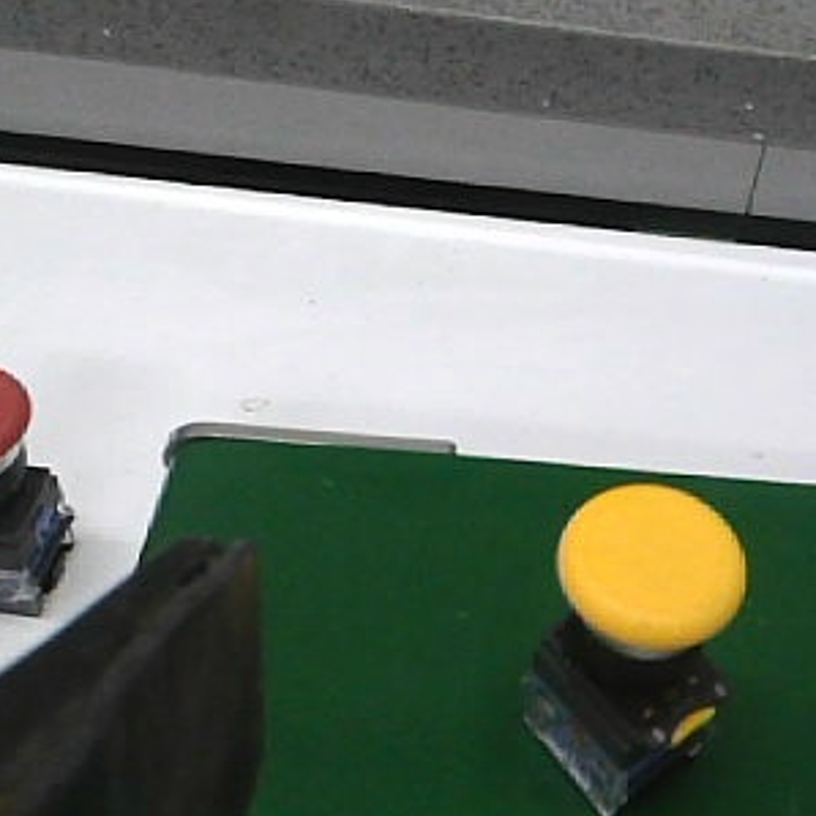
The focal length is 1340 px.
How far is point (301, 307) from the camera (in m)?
0.51
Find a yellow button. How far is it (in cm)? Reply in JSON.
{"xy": [653, 566], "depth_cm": 26.7}
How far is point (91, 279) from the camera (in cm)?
51.0
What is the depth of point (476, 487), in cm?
37.1
